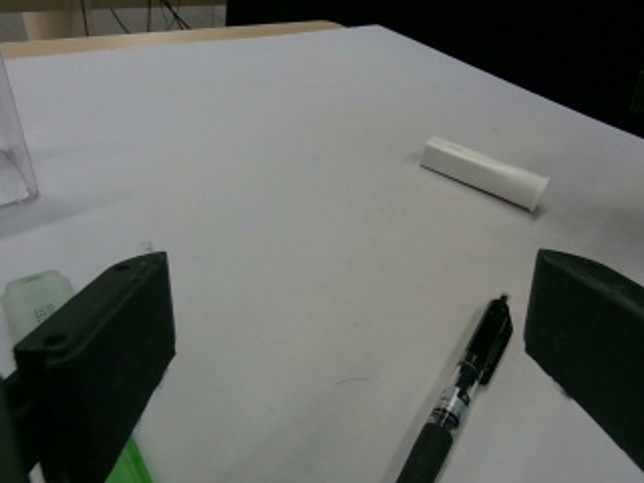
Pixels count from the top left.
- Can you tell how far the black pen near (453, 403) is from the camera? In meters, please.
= 0.176
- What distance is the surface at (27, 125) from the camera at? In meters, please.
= 0.283
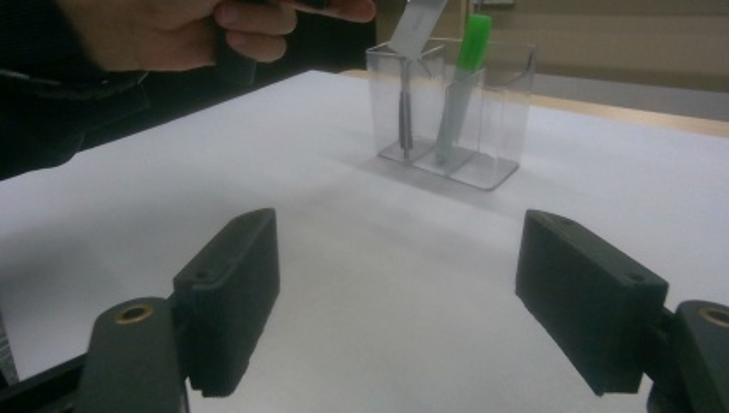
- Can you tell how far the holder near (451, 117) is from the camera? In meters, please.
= 0.294
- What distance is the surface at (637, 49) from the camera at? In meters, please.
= 1.358
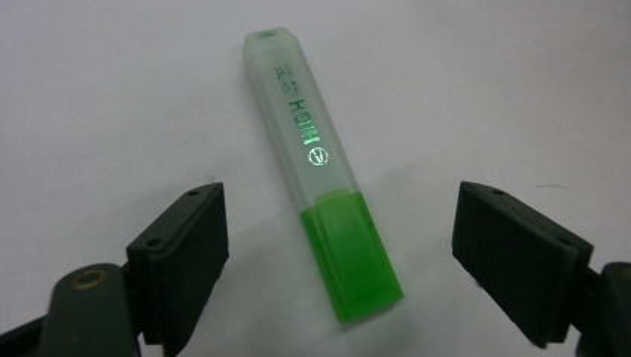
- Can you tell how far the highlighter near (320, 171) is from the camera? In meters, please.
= 0.120
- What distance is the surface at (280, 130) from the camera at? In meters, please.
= 0.126
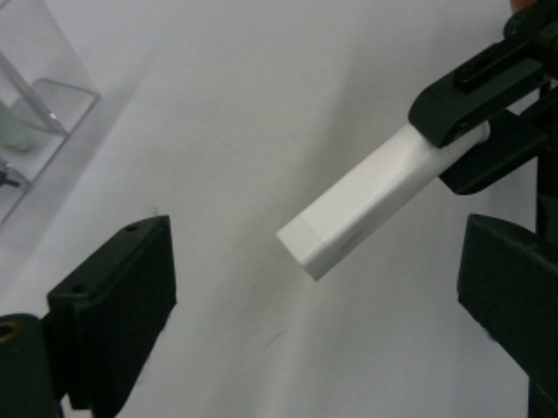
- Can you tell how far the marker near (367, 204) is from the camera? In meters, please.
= 0.140
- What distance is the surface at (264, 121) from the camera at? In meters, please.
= 0.264
